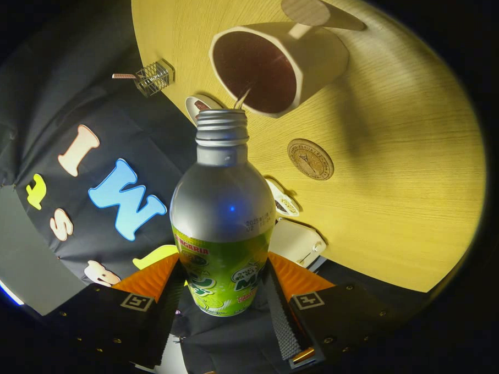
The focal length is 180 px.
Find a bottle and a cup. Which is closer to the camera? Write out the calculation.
Bottle: pixel (221, 207), depth ~ 8.6 cm
Cup: pixel (253, 61), depth ~ 13.3 cm
Compare the depths: 8.6 < 13.3
Closer to the camera: bottle
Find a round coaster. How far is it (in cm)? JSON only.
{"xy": [310, 158], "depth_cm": 30.8}
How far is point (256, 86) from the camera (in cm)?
14.3
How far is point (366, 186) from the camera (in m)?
0.240
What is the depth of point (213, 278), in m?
0.103
